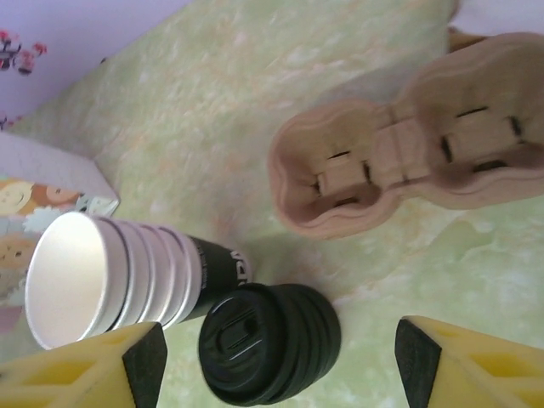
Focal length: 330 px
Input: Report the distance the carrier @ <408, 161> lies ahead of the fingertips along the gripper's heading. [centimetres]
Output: 15.4cm forward.
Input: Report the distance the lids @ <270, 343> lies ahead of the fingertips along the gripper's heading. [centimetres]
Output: 9.6cm forward.
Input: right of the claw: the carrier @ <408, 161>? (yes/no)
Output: Yes.
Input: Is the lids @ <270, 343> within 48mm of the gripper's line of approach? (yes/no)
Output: No.
